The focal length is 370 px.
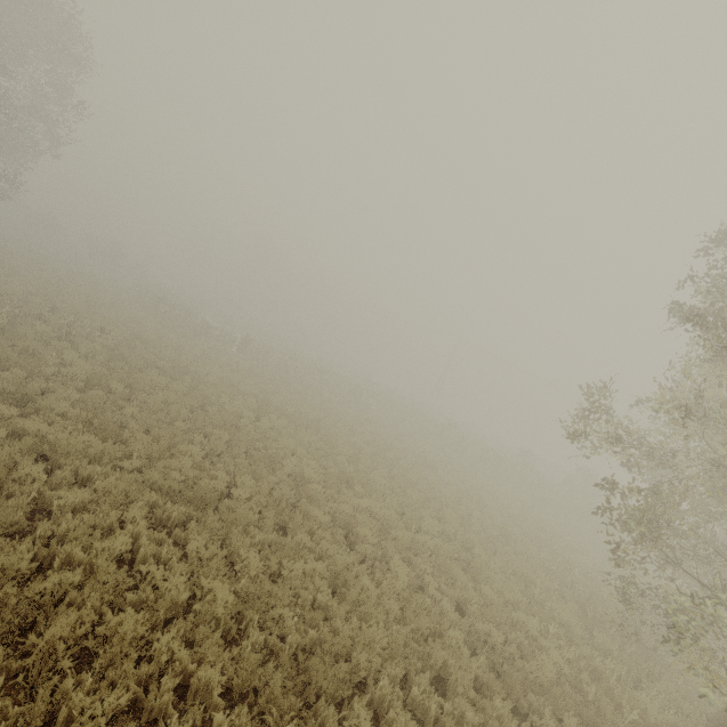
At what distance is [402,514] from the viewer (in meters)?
13.5

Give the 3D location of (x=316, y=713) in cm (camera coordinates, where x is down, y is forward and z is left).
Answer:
(476, 497, 64)

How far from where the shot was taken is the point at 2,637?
434cm

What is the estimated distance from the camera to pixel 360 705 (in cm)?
522

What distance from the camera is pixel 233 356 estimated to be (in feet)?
85.1

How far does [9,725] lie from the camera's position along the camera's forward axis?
3.62 meters

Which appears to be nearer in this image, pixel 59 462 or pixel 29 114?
pixel 59 462

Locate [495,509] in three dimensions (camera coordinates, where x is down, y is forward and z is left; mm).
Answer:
(7095, 17737, -6422)

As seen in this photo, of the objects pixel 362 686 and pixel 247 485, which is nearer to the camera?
pixel 362 686

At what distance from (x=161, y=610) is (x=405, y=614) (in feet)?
15.2

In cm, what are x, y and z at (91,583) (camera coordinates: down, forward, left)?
(293, 487, 362)

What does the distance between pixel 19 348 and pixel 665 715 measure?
1920 centimetres

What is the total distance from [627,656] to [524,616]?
10.2 ft

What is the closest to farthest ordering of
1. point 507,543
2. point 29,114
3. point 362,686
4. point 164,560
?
point 362,686 < point 164,560 < point 507,543 < point 29,114

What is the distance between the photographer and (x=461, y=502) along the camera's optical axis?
17.2m

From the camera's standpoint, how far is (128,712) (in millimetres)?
4232

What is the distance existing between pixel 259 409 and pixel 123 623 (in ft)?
37.8

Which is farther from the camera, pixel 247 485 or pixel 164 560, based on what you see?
pixel 247 485

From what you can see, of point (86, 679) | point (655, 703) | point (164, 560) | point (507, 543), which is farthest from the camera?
point (507, 543)

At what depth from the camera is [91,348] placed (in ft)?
48.2

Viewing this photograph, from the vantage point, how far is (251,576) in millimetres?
6801

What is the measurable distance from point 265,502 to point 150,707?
510cm
